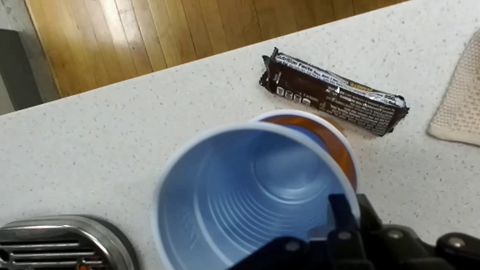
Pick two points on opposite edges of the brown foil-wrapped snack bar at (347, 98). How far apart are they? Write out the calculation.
True size ≈ 12.0 cm
Endpoints: (266, 68), (400, 119)
Size in pixels = √((400 − 266)² + (119 − 68)²) = 143 px
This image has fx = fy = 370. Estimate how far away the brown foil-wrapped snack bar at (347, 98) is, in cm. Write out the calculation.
Distance = focal length × true size ÷ size in pixels = 370 × 12.0 ÷ 143 = 31.0 cm
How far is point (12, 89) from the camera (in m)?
1.282
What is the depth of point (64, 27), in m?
1.269
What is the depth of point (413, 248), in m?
0.118
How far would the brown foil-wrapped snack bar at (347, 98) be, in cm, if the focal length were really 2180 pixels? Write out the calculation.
Distance = focal length × true size ÷ size in pixels = 2180 × 12.0 ÷ 143 = 182.9 cm
